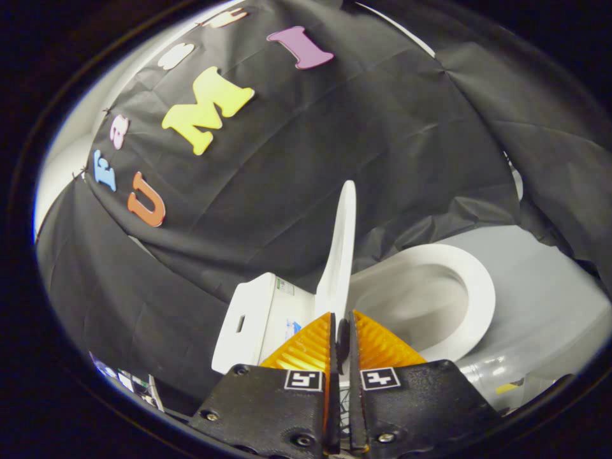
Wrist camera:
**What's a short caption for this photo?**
Gripper facing a white toilet

**How much distance separates the camera from the toilet seen at (266,312), in centimeters? Number only.**
48.7

**Estimate the real-world distance between pixel (290,157) and the toilet seen at (266,312). (Unit: centimeters) Number only.**
69.2

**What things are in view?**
toilet, colorful letters, black backdrop, gripper fingers

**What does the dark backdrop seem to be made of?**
It seems to be made of black fabric.

